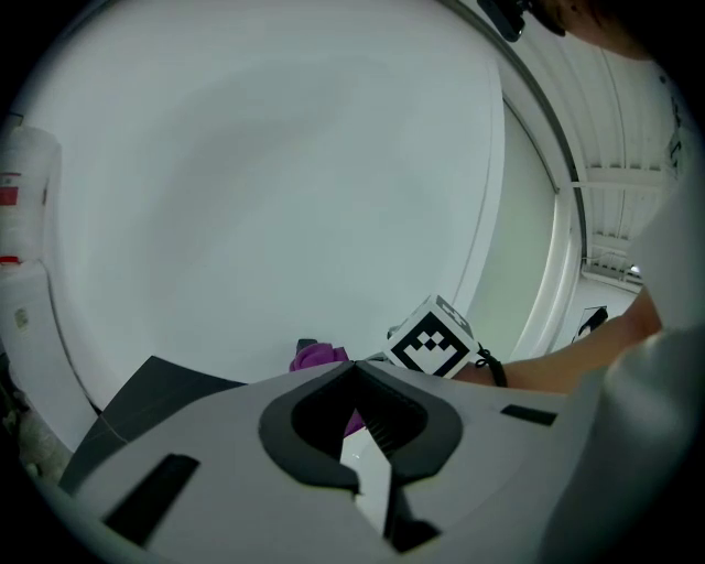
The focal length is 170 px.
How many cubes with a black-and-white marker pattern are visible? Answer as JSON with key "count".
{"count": 1}

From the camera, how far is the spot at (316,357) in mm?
about 202 millimeters

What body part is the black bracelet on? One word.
Wrist

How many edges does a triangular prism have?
Nine edges

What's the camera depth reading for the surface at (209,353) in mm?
about 303 millimeters

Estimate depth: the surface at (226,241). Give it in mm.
about 266 millimeters

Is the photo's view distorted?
Yes, it has strong fisheye distortion with dark, rounded corners.

